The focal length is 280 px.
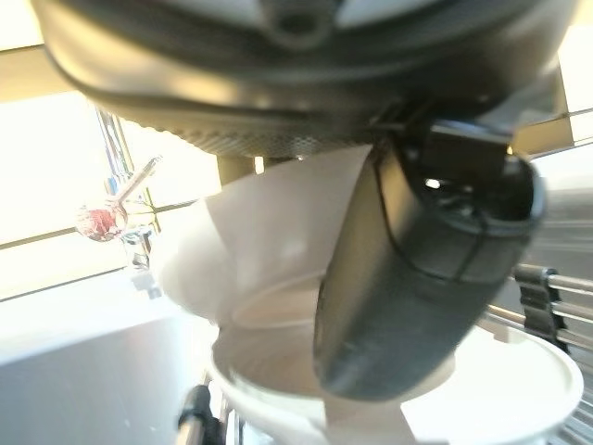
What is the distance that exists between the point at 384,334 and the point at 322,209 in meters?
0.043

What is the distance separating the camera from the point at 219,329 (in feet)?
0.397

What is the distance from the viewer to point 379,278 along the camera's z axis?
0.061 metres

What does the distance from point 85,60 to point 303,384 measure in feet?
0.383

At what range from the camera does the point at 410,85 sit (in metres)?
0.057

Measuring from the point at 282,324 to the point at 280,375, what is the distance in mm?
20

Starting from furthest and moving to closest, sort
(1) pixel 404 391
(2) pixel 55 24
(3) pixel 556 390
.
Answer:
(3) pixel 556 390
(1) pixel 404 391
(2) pixel 55 24

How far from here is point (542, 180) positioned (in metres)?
0.063

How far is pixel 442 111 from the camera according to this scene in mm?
59

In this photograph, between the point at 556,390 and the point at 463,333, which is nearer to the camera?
the point at 463,333

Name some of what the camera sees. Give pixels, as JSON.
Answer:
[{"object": "white plate", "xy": [269, 242]}, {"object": "chrome faucet", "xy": [119, 184]}]

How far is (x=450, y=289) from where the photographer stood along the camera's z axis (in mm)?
57

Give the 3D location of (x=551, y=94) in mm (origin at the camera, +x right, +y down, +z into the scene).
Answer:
(53, -30, 61)

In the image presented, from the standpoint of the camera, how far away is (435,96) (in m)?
0.057

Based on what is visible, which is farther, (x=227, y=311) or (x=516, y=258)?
(x=227, y=311)

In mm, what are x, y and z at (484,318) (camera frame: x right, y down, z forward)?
(104, 51, 169)

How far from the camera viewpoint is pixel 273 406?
10.0 centimetres

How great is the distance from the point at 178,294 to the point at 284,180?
6.2 cm
